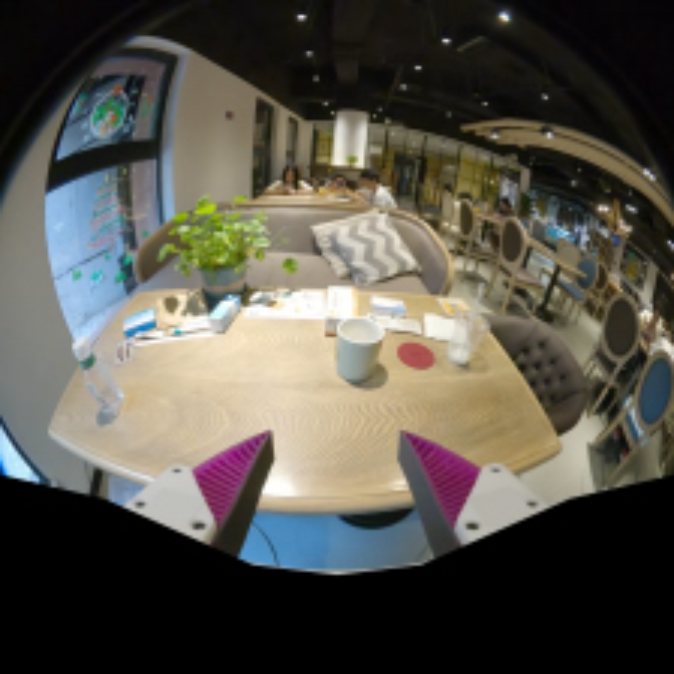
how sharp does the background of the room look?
it's fairly blurry and low in detail, especially the people and chairs further back.
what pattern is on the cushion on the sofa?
zigzag chevron stripes
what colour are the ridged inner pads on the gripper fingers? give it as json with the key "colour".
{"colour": "purple"}
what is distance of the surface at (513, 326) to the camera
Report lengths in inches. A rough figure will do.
36 in.
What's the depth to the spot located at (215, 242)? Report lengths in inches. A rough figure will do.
22 in.
